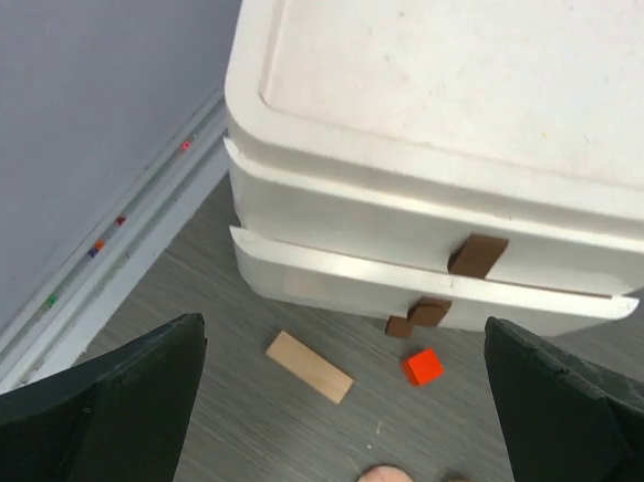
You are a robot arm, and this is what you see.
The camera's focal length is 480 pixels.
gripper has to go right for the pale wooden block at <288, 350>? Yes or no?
No
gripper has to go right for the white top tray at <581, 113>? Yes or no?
Yes
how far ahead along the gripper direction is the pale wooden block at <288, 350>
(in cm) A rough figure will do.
12 cm ahead.
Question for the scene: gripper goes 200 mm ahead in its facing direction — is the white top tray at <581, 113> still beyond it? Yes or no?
No
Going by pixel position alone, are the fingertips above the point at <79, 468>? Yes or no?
Yes.
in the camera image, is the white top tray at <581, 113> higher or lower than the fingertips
The white top tray at <581, 113> is higher in the camera image.
